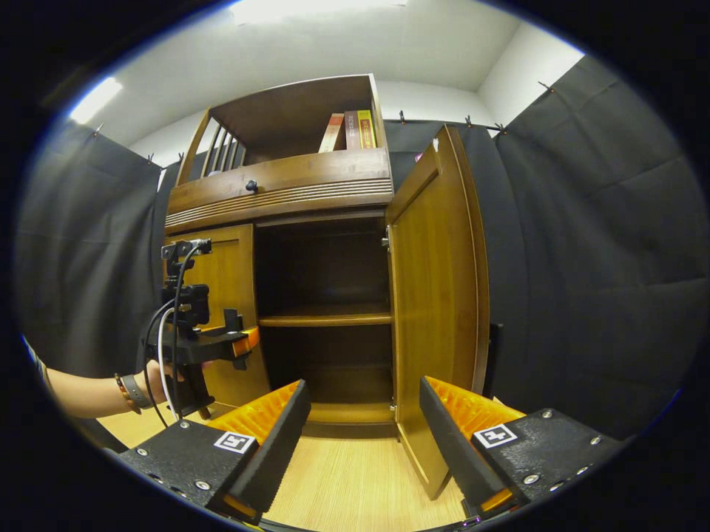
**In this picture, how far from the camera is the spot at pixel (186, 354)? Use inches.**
approximately 7.8 inches

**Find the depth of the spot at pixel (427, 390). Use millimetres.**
approximately 121 millimetres

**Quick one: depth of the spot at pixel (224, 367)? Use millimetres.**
approximately 438 millimetres

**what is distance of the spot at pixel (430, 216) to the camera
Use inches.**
approximately 8.5 inches

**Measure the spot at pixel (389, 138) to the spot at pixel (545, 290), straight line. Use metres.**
approximately 1.019 metres

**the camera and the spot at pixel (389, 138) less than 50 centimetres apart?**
no

